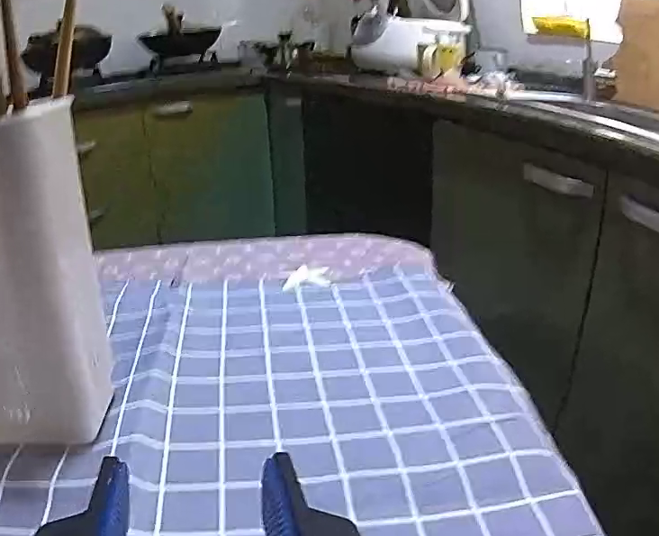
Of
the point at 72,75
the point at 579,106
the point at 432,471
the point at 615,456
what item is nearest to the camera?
the point at 432,471

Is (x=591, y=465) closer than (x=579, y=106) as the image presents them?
Yes

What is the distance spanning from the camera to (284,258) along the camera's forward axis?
0.456 meters

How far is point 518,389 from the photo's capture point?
0.291 meters

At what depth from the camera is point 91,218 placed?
1.632 meters

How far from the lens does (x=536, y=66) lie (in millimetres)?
1374

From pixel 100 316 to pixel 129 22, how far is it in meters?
2.065

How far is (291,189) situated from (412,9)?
77.2 cm

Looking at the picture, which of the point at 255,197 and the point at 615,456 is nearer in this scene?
the point at 615,456

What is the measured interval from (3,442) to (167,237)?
1.596m

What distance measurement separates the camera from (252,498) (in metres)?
0.214

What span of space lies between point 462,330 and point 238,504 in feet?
0.634

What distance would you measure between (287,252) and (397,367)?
19.0cm

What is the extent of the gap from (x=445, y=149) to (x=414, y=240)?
0.765 ft

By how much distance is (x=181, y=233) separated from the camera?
5.875 feet

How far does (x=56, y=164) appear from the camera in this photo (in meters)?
0.200

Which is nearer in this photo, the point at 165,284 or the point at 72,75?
the point at 165,284

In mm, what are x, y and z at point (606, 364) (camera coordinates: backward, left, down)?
(-691, -389, 115)

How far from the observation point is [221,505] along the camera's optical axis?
0.686 ft

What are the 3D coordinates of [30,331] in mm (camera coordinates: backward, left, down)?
(-205, 123, 25)

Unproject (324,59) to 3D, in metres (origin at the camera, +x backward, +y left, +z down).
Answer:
(-2.056, -0.014, -0.803)

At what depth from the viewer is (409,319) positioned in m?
0.360

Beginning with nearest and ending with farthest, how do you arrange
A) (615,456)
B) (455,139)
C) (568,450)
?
1. (615,456)
2. (568,450)
3. (455,139)
